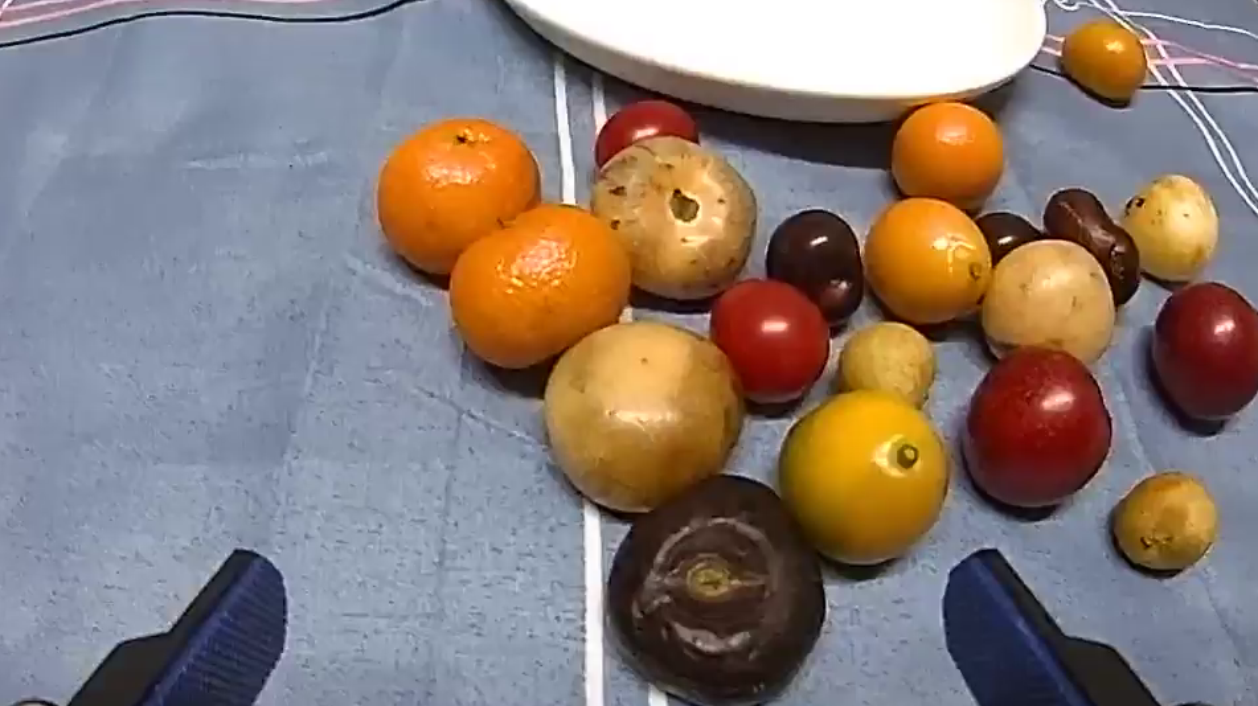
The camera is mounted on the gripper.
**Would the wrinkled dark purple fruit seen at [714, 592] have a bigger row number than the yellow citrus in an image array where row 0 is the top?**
yes

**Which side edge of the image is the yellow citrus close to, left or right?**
right

